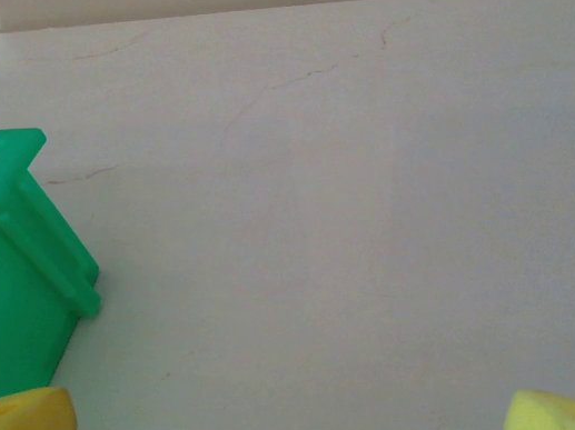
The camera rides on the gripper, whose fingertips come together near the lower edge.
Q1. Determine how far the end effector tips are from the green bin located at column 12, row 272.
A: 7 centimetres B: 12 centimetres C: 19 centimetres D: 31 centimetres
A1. B: 12 centimetres

